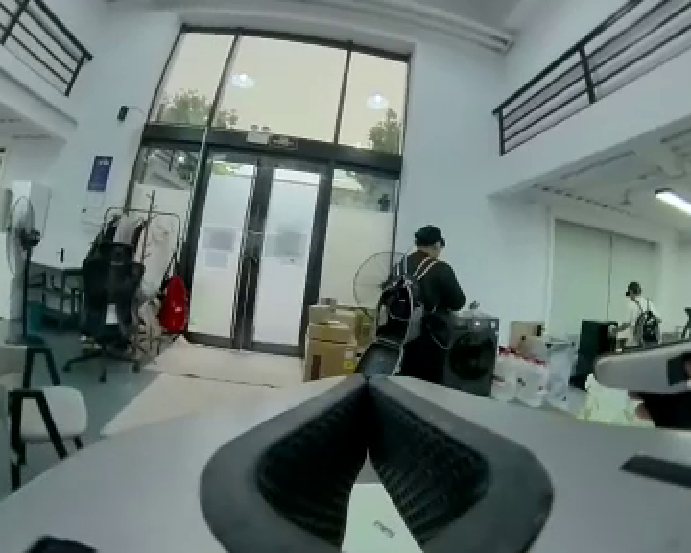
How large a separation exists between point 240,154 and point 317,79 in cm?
154.6

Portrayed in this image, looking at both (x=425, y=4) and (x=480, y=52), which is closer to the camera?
(x=425, y=4)

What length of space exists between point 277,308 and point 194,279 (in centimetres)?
106.7

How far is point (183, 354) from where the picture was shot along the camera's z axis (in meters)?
2.931

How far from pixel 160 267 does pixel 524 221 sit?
4.651 m

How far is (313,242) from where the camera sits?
3537 millimetres

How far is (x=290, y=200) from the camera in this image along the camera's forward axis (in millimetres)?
3490

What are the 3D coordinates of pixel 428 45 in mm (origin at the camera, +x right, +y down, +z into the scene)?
(1229, -3428, 3413)

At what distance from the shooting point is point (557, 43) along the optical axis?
2.273 metres

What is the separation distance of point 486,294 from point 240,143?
3709 millimetres

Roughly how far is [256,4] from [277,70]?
104.7 cm

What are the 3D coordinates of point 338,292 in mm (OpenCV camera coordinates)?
(-83, 203, 3595)

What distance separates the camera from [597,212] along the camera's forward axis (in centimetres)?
377.0

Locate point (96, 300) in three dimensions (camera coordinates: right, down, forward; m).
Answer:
(-1.964, 0.240, 1.937)

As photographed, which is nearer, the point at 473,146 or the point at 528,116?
the point at 528,116

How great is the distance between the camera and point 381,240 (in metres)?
3.663

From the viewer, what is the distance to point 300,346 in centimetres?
354.2

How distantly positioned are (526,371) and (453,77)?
157.84 inches

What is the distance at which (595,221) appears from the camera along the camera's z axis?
377.4 cm

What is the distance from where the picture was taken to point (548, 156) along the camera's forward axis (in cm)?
247.5
